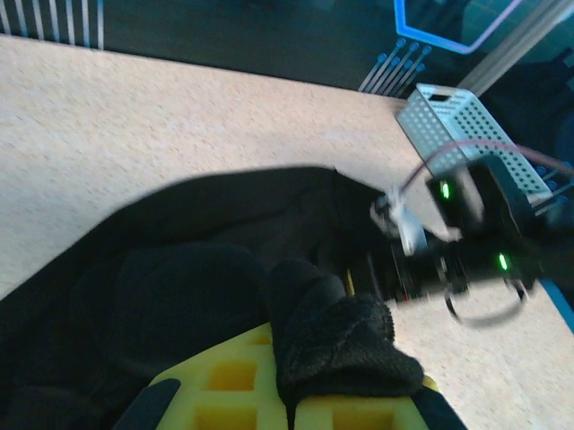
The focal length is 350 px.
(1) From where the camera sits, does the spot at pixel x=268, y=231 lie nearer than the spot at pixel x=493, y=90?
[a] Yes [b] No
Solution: a
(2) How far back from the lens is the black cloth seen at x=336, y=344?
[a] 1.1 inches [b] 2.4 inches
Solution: b
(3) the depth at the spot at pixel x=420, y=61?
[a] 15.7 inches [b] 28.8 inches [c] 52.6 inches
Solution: b
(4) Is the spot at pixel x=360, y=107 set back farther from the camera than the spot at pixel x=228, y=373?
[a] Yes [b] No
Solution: a
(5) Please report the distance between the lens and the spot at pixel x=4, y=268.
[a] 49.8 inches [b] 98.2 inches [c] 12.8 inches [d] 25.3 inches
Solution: c
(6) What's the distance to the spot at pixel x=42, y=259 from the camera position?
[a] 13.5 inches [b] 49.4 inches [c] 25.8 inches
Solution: a
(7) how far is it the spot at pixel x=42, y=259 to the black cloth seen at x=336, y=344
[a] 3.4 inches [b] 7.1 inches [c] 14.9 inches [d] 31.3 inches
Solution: c
